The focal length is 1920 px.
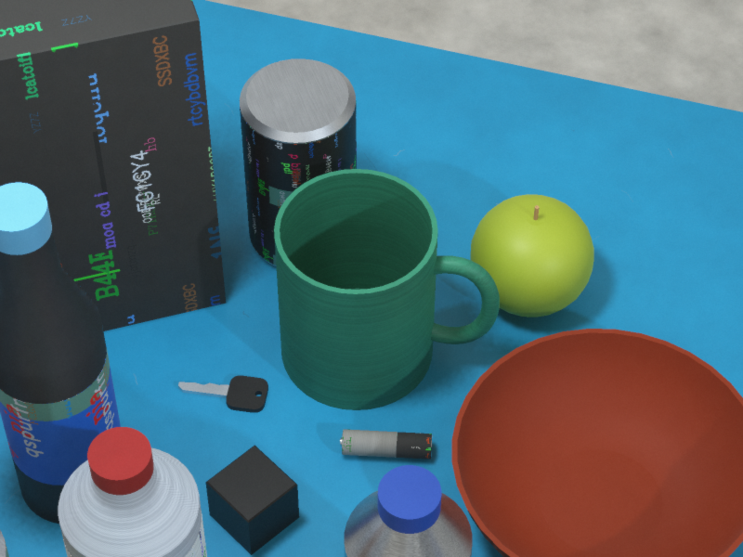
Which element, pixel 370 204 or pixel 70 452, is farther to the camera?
pixel 370 204

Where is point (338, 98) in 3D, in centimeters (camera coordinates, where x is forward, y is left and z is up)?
(108.3, 1.9, 10.1)

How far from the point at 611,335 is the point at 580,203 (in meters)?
0.148

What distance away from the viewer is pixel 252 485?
1.025m

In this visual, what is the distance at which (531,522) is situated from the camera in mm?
1045

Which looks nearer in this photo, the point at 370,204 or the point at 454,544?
the point at 454,544

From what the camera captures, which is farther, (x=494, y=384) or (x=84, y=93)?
(x=494, y=384)

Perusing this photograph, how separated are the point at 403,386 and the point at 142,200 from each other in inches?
7.18

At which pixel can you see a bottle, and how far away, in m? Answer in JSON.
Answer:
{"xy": [46, 355], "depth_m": 0.937}

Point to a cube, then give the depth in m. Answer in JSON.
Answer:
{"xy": [253, 499], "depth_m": 1.019}

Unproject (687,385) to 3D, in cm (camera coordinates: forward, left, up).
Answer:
(106.7, -17.6, -6.0)

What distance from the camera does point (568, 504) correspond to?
105.4 cm

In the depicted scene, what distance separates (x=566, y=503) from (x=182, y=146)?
0.938 ft

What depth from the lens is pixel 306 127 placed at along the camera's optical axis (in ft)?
3.507

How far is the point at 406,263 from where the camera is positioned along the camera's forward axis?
1.111 metres

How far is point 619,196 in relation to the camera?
1.200 metres

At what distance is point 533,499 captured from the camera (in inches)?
41.54

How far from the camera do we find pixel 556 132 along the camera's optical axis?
1.234 m

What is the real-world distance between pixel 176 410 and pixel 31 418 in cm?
14.0
